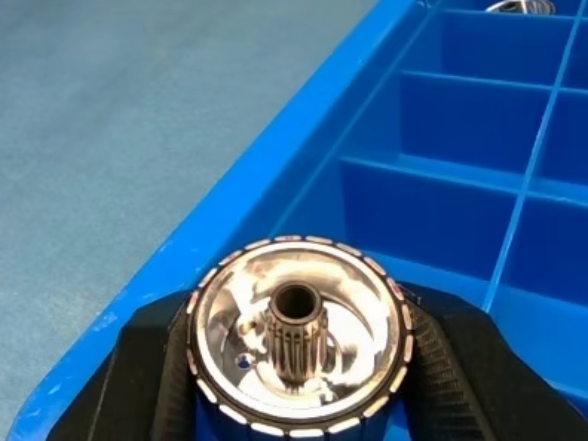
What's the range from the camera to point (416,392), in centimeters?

8.6 centimetres

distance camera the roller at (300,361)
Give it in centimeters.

8.2 centimetres

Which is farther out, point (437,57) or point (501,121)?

Point (437,57)

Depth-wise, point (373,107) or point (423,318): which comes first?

Point (423,318)

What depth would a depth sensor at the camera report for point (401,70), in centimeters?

20.1 centimetres

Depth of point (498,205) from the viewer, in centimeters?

16.0 centimetres

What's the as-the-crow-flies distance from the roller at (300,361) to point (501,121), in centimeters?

14.3 centimetres

